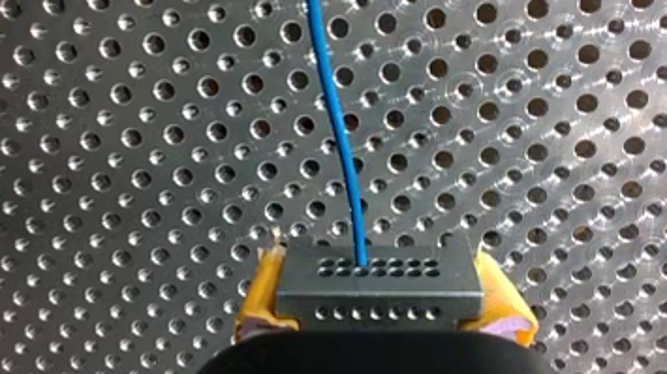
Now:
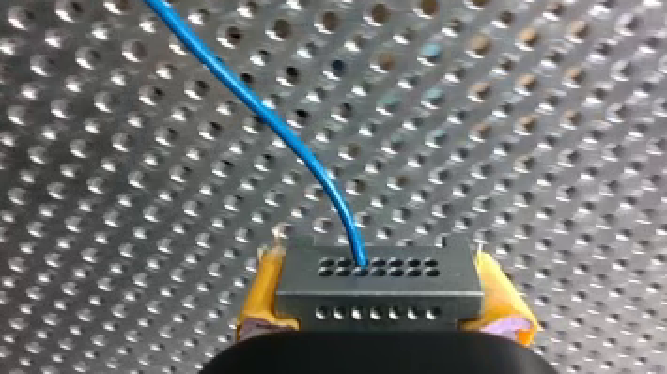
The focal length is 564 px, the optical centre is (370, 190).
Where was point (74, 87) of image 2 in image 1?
hidden
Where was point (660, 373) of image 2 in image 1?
out of view
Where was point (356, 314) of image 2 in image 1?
moved
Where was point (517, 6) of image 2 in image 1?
out of view
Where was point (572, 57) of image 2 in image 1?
out of view
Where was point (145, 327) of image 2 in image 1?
out of view
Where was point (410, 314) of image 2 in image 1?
moved
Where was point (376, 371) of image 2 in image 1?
on the gripper
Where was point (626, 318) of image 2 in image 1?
out of view
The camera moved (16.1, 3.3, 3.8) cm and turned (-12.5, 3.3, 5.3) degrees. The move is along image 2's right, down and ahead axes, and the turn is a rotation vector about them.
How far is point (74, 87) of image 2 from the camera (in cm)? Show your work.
Match in image 1: hidden, so can't triangulate
Depth by eye ≈ 24.4 cm
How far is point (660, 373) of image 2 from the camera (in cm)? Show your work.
Match in image 1: out of view, so can't triangulate
Depth by eye ≈ 34.9 cm
